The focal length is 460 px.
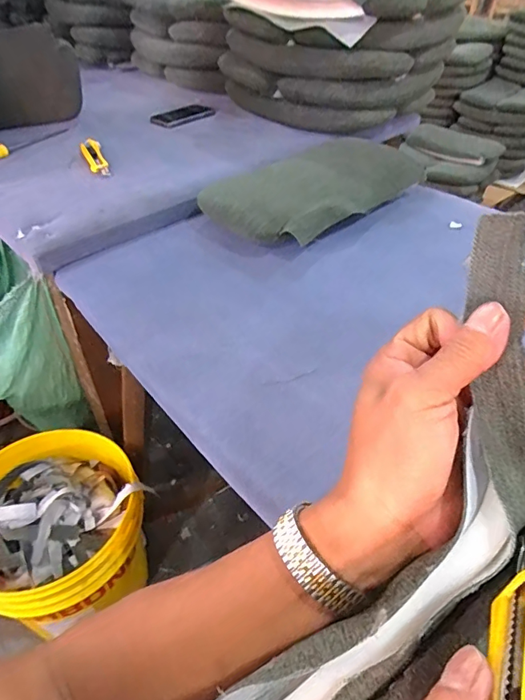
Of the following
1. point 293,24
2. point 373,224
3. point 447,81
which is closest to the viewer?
point 373,224

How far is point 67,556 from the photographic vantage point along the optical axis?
2.719ft

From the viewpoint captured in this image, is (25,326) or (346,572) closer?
(346,572)

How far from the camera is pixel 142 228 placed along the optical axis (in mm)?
798

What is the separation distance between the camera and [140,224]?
2.609ft

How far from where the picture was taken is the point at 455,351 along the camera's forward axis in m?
0.213

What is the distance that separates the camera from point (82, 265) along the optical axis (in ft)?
2.427

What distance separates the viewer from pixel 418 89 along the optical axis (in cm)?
108.5

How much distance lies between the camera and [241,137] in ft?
3.420

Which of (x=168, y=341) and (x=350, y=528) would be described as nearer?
(x=350, y=528)

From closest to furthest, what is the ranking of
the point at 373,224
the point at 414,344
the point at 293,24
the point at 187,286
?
the point at 414,344 → the point at 187,286 → the point at 373,224 → the point at 293,24

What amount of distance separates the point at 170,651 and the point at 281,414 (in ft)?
0.988

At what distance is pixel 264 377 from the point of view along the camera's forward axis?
1.833ft

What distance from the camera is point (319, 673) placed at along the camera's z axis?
0.660 feet

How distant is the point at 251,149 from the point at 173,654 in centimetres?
99.0

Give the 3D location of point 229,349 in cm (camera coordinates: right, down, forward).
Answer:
(-4.2, -0.1, 59.3)

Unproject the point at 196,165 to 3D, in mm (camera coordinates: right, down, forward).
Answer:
(-134, -376, 935)

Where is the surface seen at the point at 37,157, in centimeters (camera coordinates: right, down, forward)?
(-47.0, -40.1, 95.9)

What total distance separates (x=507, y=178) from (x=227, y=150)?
1.961 metres

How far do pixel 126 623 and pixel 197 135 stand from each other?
1.026 metres

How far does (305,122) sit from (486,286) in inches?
36.60

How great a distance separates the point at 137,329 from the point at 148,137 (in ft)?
2.095

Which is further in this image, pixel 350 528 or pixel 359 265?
pixel 359 265
